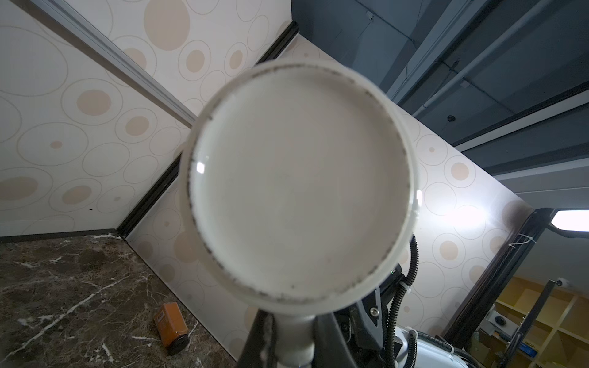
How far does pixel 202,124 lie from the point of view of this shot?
0.061 m.

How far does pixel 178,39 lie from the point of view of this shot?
0.484 m.

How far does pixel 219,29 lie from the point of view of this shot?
0.555 m.

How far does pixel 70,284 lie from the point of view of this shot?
0.445 m.

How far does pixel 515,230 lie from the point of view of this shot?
0.662 m.

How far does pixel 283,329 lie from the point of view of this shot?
0.068 m.

